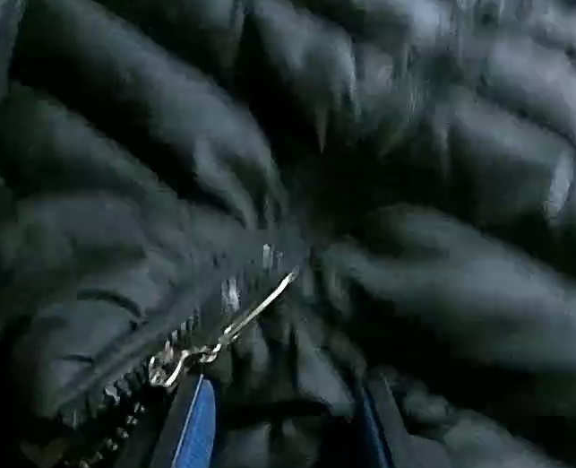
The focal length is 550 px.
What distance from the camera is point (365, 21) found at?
0.170 m

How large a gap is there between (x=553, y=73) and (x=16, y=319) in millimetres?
172

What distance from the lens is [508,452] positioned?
0.359ft

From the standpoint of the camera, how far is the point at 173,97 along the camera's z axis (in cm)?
15.4

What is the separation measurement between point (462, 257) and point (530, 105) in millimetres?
59

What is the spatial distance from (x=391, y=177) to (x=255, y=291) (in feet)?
0.171

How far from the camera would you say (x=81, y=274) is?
122 mm

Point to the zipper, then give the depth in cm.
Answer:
(163, 368), 11.6 cm

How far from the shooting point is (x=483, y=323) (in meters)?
0.123

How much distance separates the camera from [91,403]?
0.106m

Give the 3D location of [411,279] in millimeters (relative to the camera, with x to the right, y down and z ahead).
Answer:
(30, 11, 131)

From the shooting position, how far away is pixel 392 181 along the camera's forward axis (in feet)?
0.502

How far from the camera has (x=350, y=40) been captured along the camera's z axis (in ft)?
0.547

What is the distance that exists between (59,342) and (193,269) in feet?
0.120

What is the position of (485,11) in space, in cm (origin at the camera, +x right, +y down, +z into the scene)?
(7.4, -8.4, 18.5)

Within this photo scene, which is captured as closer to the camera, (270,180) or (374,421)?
(374,421)
